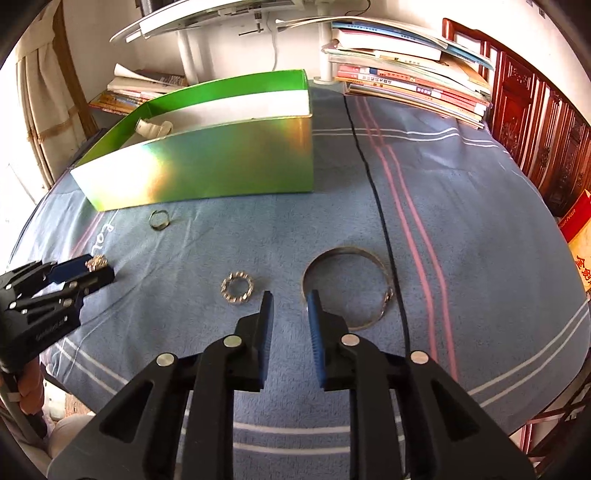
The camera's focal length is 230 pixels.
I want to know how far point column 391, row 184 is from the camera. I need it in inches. 7.8 in
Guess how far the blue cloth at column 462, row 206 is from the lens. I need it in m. 0.177 m
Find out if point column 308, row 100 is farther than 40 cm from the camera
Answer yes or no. no
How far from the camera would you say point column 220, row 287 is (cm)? 15.0 cm
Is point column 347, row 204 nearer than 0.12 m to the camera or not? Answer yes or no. no
